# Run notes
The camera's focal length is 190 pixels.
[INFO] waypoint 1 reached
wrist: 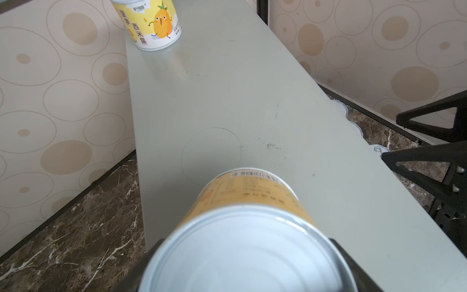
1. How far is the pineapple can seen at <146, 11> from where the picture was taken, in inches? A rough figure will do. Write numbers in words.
Ten inches.
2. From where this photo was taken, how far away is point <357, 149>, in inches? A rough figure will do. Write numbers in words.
Seven inches.
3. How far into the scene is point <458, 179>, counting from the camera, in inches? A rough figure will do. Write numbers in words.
Six inches.
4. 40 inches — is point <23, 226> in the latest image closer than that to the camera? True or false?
True.
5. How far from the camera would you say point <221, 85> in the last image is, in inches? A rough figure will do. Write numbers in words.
Nine inches.
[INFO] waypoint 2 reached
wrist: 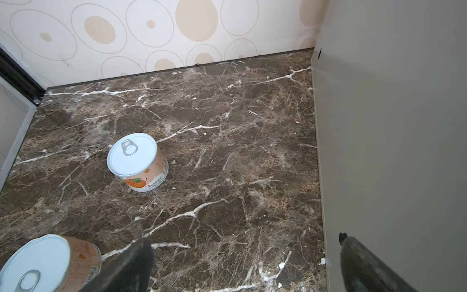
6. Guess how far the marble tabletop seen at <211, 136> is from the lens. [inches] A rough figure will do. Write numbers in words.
Sixteen inches.
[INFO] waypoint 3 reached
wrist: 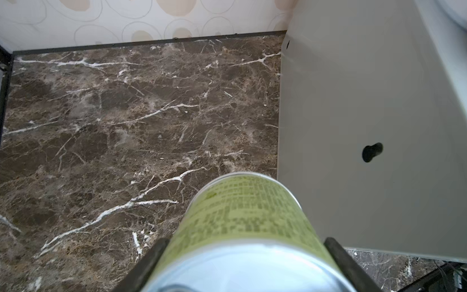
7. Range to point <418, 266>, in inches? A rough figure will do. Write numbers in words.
Sixteen inches.
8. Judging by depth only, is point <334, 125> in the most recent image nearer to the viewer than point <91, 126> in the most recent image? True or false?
True.
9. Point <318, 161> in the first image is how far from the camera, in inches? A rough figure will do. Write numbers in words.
Seven inches.
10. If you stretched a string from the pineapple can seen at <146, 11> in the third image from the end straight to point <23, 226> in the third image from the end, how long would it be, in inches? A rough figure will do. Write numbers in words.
Twenty-six inches.
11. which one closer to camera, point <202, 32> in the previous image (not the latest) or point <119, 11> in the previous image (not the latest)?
Point <119, 11> in the previous image (not the latest).
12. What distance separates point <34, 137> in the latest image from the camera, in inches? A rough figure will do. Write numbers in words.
Seventeen inches.
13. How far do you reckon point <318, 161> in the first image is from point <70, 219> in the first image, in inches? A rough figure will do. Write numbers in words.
Twenty-seven inches.
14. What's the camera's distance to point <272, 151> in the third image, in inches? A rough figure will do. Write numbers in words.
Eighteen inches.
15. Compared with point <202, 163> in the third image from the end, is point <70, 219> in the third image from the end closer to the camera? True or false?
False.
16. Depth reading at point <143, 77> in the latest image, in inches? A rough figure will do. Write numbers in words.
Twenty inches.
